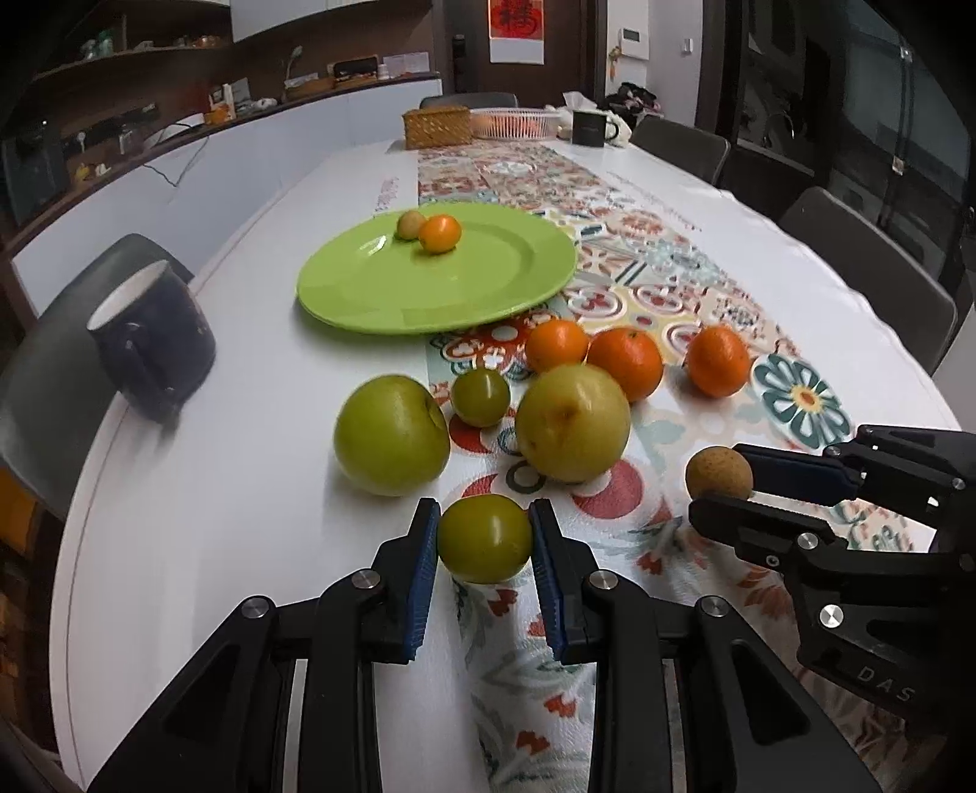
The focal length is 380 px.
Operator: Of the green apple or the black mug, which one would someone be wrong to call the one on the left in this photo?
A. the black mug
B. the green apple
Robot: A. the black mug
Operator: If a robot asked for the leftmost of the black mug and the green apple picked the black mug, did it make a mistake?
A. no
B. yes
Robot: B. yes
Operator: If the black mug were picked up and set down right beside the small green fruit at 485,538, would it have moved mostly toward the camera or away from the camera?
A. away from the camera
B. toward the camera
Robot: B. toward the camera
